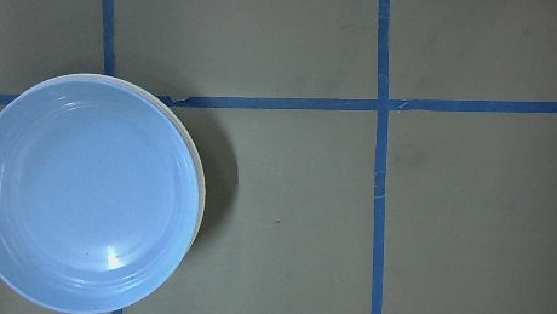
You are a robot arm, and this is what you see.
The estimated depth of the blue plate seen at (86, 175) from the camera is 52 cm.
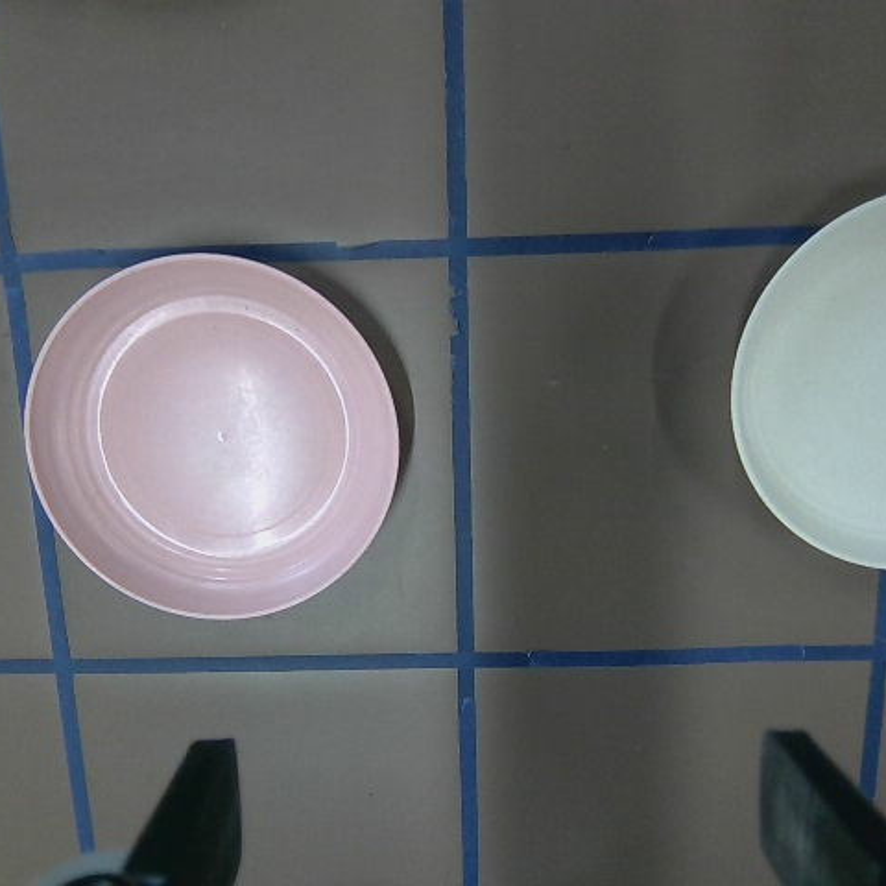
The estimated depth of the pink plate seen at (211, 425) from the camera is 48 cm.
